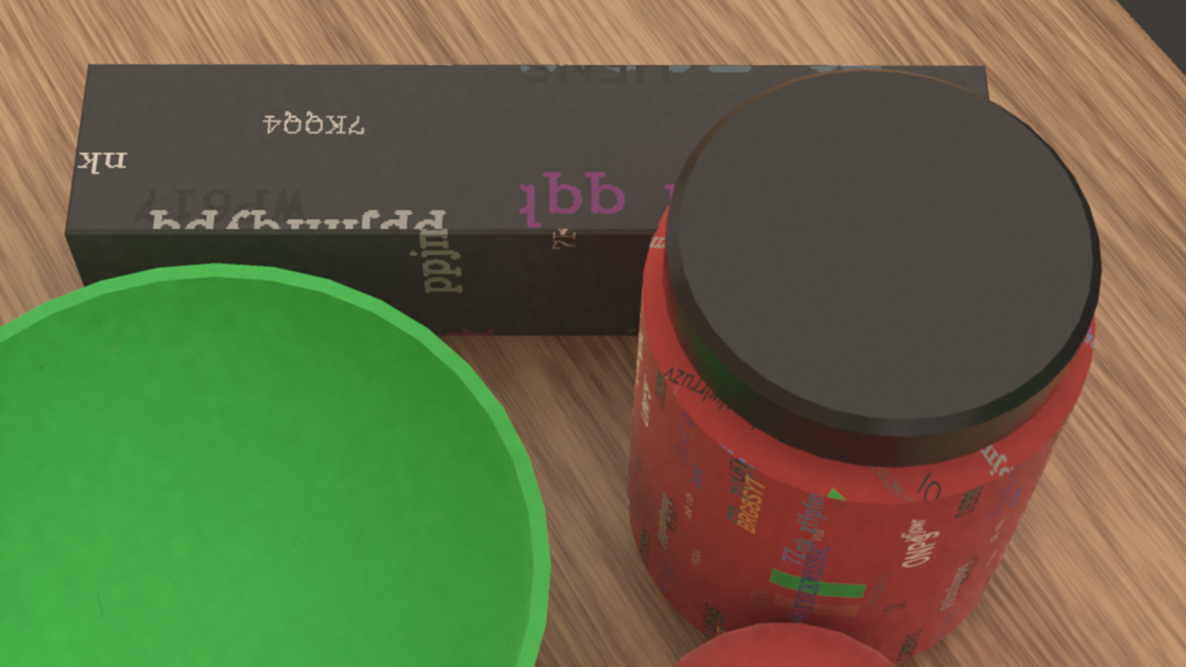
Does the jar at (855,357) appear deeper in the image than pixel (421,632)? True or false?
False

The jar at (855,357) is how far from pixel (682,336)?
1.2 inches

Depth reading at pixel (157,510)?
16.3 inches

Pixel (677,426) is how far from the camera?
13.7 inches

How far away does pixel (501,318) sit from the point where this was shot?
17.2 inches

